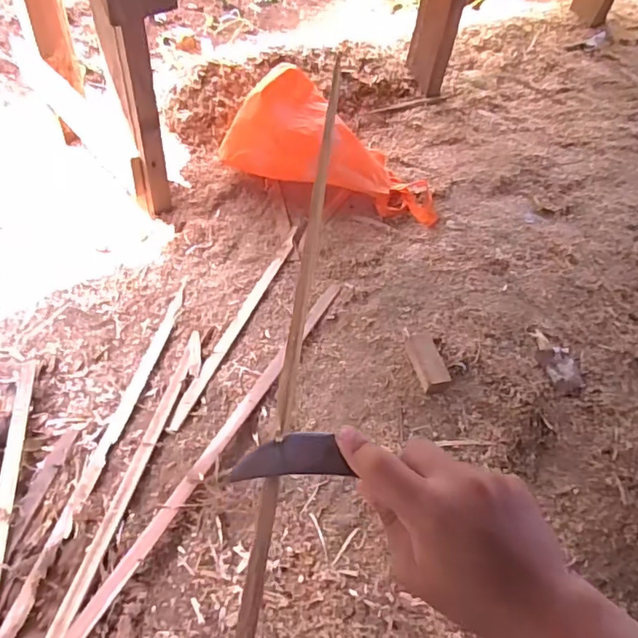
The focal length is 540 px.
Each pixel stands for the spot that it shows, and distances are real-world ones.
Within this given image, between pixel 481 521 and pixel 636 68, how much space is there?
1.96m

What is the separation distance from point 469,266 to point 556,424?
1.240 feet

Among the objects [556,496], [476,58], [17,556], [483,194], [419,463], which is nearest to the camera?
[419,463]

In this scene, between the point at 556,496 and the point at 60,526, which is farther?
the point at 556,496

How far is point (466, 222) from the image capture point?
1251 mm

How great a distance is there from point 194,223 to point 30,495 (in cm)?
60.9

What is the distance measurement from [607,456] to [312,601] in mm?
519

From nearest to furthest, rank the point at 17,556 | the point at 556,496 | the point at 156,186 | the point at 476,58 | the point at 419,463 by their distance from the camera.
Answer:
the point at 419,463
the point at 17,556
the point at 556,496
the point at 156,186
the point at 476,58

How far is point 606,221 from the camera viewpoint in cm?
126.7

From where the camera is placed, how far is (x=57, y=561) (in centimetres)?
69.8

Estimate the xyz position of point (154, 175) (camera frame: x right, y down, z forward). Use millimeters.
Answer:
(-328, -286, 1082)

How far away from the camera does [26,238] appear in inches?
49.69

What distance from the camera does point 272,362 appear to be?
3.046ft

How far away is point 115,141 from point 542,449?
1314mm

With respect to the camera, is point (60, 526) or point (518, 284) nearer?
point (60, 526)

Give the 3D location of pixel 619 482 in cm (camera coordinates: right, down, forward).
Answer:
(46.1, 25.1, 83.1)

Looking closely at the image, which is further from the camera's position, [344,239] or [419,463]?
[344,239]

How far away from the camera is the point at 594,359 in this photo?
3.292ft

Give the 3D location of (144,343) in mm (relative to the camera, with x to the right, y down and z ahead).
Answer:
(-307, 43, 954)

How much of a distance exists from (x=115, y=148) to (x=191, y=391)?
925 mm

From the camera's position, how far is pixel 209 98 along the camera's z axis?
1240 millimetres

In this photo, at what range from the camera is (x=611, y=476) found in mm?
837

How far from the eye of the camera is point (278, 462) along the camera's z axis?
30.6 cm
